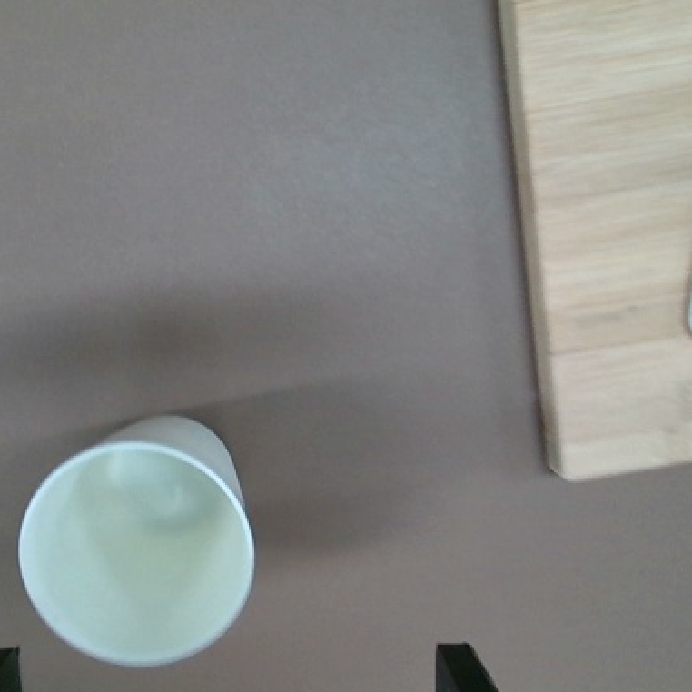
If the gripper were to line up with the bamboo cutting board at pixel (632, 235), would it shift left or right? Return JSON.

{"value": "right"}

How far into the scene is the bamboo cutting board at pixel (632, 235), counting from the camera? (in centimetres) Return JSON.

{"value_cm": 27.1}

